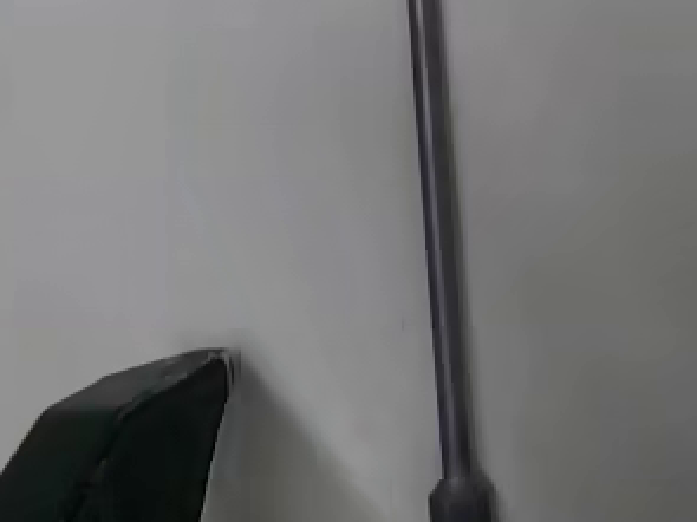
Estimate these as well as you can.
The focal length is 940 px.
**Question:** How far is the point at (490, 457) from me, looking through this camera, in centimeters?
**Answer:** 10.3 centimeters

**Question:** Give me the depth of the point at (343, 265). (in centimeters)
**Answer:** 10.7 centimeters

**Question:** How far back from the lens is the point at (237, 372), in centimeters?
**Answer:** 10.7 centimeters

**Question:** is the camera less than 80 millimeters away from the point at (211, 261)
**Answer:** No

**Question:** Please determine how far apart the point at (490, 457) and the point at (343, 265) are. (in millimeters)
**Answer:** 27 millimeters

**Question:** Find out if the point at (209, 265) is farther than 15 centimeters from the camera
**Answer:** No

